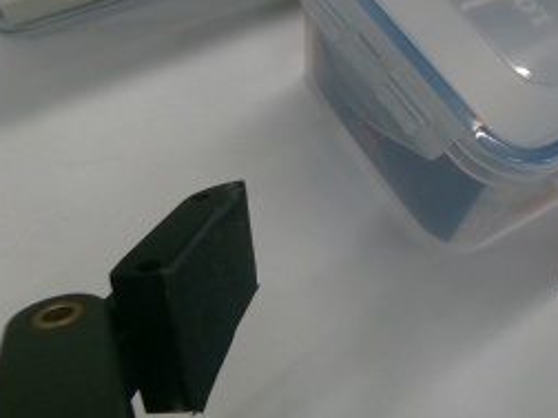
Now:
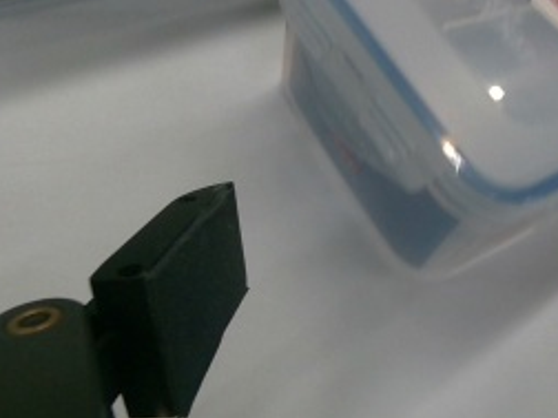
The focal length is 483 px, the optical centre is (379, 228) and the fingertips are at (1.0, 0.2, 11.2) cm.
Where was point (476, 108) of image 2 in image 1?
[492, 74]
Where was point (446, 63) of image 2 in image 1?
[459, 32]
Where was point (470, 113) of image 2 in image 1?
[486, 79]
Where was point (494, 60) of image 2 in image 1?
[509, 27]
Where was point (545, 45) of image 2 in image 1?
out of view
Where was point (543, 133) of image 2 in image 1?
out of view
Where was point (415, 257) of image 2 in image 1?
[442, 230]
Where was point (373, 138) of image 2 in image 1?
[392, 112]
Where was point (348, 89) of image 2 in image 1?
[366, 67]
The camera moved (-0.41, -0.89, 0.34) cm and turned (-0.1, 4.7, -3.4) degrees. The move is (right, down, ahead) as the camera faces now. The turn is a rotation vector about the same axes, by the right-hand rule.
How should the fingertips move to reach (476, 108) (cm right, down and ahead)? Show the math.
Same point in image 1: (492, 74)
Lens distortion: small
Without the rotation = (492, 74) rotated by (0.1, -4.7, 3.4) degrees = (460, 81)
Disparity in y = 81 − 108 = -27 px
Pixels from centre = 81 − 228 = -147 px
Depth = (focal length × move down − pixels from centre × move ahead) ÷ disparity = (483 × (-0.89) − (-147) × 0.34) ÷ (-27) = (-429.87 − (-49.98)) ÷ (-27) = -379.89 ÷ (-27) = 14.1 cm
Right of the camera = (x − centre x) × depth ÷ focal length = (476 − 379) × 14.1 ÷ 483 = 2.8 cm
Down from the camera = (y − centre y) × depth ÷ focal length = (108 − 228) × 14.1 ÷ 483 = -3.5 cm
Offset = (right, down, depth) − fingertips = (2.8, -3.5, 14.1) − (1.0, 0.2, 11.2) = (1.8, -3.7, 2.9) cm
Between the fingers? no
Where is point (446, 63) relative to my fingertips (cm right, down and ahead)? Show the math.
Same point in image 1: (459, 32)
Lens distortion: small
Without the rotation = (459, 32) rotated by (0.1, -4.7, 3.4) degrees = (430, 37)
Disparity in y = 37 − 63 = -26 px
Pixels from centre = 37 − 228 = -191 px
Depth = (focal length × move down − pixels from centre × move ahead) ÷ disparity = (483 × (-0.89) − (-191) × 0.34) ÷ (-26) = (-429.87 − (-64.94)) ÷ (-26) = -364.93 ÷ (-26) = 14.0 cm
Right of the camera = (x − centre x) × depth ÷ focal length = (446 − 379) × 14.0 ÷ 483 = 1.9 cm
Down from the camera = (y − centre y) × depth ÷ focal length = (63 − 228) × 14.0 ÷ 483 = -4.8 cm
Offset = (right, down, depth) − fingertips = (1.9, -4.8, 14.0) − (1.0, 0.2, 11.2) = (0.9, -5.0, 2.8) cm
Between the fingers? no
